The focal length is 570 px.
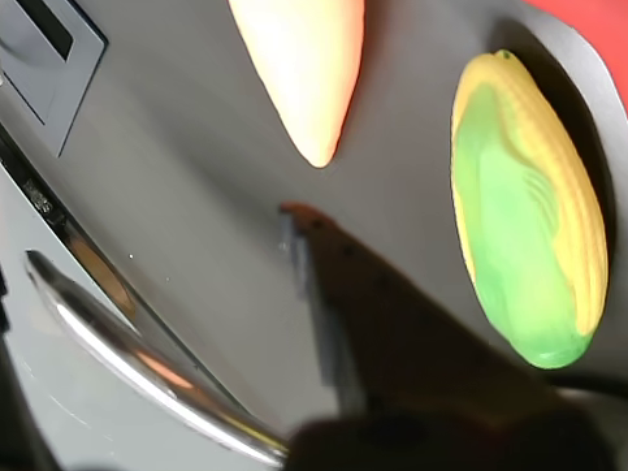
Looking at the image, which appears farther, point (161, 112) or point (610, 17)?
point (161, 112)

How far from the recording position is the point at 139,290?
18.29 inches

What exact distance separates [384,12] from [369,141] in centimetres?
5.9

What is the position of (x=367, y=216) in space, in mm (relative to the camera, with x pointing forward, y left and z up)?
(259, -24, 9)

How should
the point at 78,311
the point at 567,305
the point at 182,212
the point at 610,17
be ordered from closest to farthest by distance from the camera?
1. the point at 610,17
2. the point at 567,305
3. the point at 78,311
4. the point at 182,212

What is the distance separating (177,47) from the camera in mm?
263

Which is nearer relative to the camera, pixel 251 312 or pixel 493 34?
pixel 493 34

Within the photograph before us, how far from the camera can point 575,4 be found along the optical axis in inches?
5.18

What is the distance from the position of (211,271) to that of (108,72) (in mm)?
150

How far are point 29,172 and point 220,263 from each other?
218 millimetres

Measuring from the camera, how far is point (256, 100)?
10.00 inches

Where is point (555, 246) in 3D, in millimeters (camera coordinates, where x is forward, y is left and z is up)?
(161, -75, -3)

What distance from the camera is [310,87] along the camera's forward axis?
0.628ft

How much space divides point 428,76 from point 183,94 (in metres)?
0.14

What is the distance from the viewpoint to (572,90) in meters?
0.17

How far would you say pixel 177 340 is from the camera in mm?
479

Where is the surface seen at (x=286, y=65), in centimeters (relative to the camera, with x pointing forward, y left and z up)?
(18.5, 0.9, 5.8)

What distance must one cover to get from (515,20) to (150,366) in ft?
0.66

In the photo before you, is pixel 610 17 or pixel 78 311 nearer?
pixel 610 17

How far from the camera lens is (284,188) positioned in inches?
11.04

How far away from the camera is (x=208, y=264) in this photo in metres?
0.37

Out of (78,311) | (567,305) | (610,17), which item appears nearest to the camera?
(610,17)

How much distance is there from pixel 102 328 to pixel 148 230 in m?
0.16
